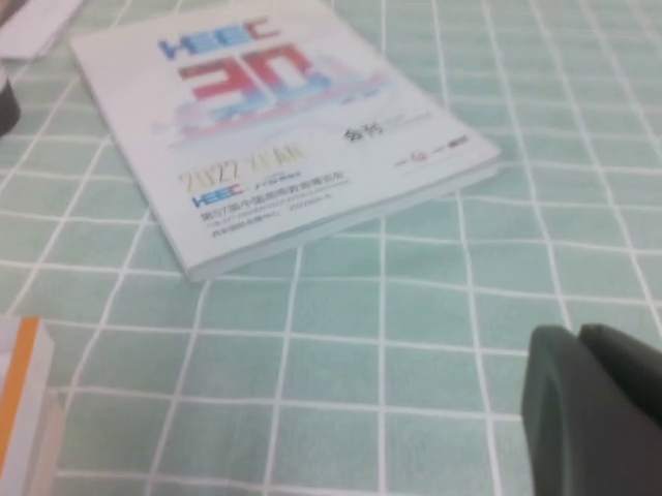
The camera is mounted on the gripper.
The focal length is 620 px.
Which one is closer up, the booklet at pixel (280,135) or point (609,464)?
Point (609,464).
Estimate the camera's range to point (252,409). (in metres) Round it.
0.28 m.
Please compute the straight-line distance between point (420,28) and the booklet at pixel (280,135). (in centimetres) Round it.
22 cm.
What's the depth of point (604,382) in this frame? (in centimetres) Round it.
9 cm.
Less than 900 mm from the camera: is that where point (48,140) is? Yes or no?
Yes.
